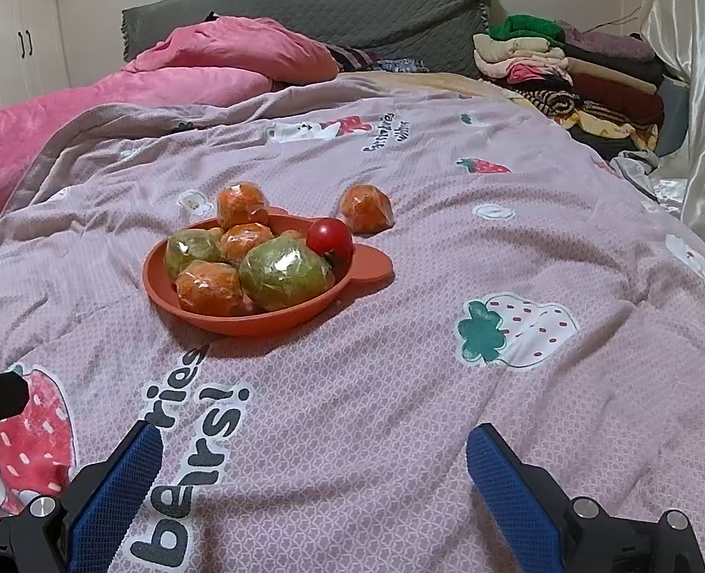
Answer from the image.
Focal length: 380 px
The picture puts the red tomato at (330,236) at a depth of 229 mm.
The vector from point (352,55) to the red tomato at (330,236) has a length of 1682 mm.
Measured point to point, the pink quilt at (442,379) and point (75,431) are 189 mm apart.
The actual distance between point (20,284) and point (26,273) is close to 23 mm.
